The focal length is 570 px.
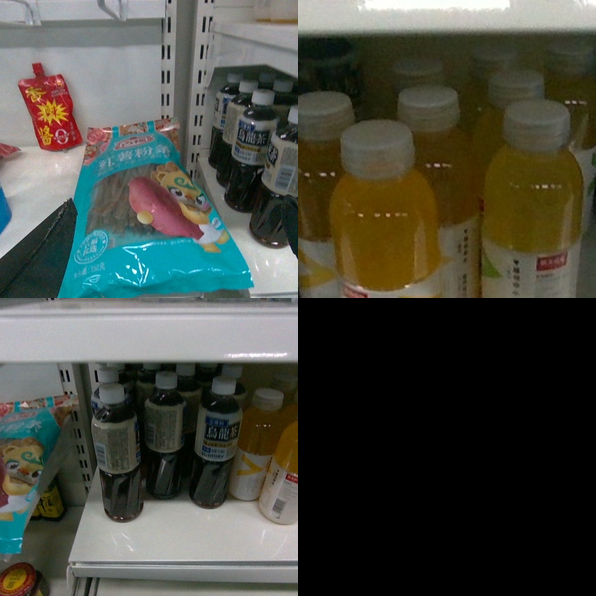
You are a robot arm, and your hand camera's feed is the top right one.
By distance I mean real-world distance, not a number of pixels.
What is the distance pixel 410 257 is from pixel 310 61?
0.635 feet

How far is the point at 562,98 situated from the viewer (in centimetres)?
47.0

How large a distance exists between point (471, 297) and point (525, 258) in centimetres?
7.5

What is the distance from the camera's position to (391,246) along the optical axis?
0.32 m

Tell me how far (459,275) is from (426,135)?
4.02 inches

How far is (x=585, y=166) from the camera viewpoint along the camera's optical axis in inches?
18.60

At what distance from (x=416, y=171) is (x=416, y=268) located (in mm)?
58

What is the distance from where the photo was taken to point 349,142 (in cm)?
31.8

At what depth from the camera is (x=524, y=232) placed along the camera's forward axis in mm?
346

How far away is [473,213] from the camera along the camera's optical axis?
0.38 m

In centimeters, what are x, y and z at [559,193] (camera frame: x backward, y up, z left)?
(-34.4, -2.8, -6.9)

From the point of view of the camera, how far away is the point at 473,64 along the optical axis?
448 mm

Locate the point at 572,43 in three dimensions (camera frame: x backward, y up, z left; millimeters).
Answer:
(-449, 83, -99)

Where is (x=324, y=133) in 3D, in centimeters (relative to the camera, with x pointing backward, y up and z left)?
(-35.4, 0.9, 7.5)

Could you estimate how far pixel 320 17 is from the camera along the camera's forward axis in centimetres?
18.6

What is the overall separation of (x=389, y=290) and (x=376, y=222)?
4.1cm

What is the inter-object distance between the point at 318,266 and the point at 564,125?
0.602 feet

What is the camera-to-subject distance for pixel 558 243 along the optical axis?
0.35m
